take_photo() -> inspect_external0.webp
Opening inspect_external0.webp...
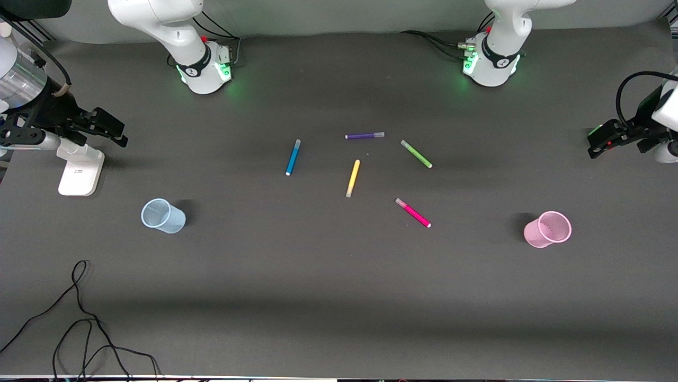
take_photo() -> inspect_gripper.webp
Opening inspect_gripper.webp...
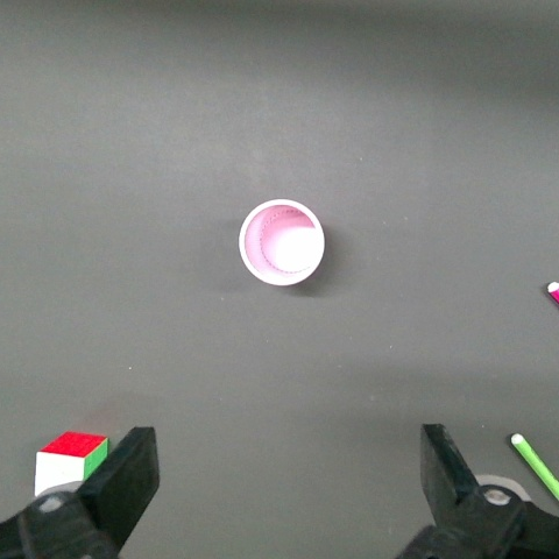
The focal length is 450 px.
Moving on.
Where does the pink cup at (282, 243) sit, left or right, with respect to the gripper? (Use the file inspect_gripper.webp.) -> left
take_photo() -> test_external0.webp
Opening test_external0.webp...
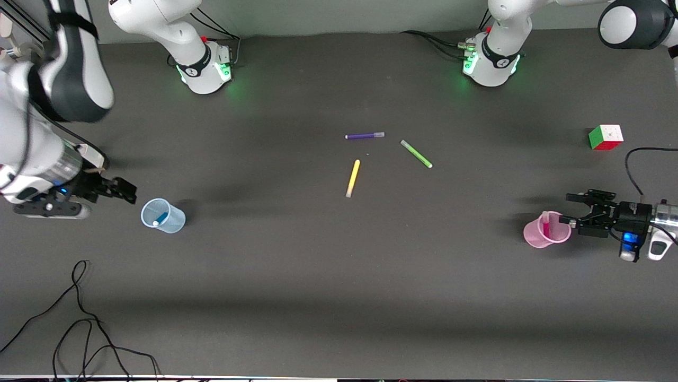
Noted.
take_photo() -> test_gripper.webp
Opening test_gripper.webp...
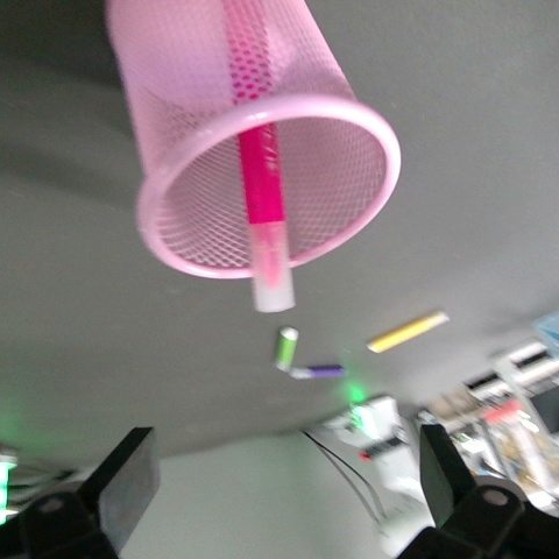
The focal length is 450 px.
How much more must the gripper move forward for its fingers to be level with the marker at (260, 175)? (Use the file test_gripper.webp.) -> 0.7 centimetres
